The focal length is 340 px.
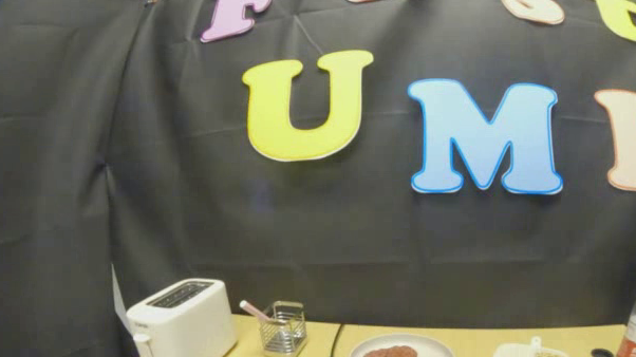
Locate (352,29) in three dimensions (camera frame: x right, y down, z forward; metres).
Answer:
(0.071, -0.475, 0.848)

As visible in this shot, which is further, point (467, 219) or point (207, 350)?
point (467, 219)

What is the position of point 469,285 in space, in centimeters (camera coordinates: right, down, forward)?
(37.3, 28.9, 73.1)

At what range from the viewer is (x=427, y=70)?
0.79 meters

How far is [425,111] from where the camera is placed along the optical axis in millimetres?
786

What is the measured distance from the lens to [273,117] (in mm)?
885

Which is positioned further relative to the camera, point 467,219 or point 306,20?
point 306,20

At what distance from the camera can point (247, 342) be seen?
0.71 meters

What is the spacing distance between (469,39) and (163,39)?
96.9cm

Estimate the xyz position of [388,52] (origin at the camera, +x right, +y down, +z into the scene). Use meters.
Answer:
(0.162, -0.383, 0.819)

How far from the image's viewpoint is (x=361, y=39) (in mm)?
839

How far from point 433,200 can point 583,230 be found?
41.2cm

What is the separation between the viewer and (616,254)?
0.62 m

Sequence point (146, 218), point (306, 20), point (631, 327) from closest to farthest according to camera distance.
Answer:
point (631, 327), point (306, 20), point (146, 218)

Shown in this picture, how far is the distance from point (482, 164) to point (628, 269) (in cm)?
54.4

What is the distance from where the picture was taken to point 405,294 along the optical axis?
77.4 centimetres

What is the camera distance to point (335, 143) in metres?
0.84

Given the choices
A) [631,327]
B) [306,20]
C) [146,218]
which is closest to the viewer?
[631,327]

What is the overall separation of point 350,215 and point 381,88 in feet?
1.23

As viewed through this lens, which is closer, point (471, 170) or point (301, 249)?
point (471, 170)

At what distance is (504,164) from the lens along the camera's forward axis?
73.6 centimetres

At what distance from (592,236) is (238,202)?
94.7 cm

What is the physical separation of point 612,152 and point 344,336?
890mm
